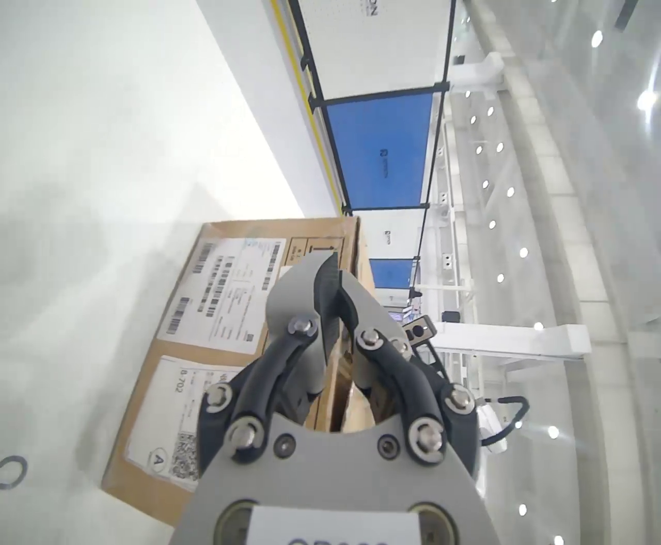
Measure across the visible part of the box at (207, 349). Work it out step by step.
Physical size ≈ 25.2 cm
Endpoints: (105, 490), (303, 219)
Size in pixels = sqrt((303 - 105)^2 + (490 - 219)^2) = 336 px
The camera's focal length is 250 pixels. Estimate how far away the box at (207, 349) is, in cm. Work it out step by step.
Distance from the camera = focal length * physical size / size in pixels = 250 * 25.2 / 336 = 18.8 cm
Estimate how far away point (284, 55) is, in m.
1.634
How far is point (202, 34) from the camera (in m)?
0.228
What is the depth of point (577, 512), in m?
3.205
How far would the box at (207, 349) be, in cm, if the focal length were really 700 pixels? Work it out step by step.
Distance from the camera = focal length * physical size / size in pixels = 700 * 25.2 / 336 = 52.5 cm
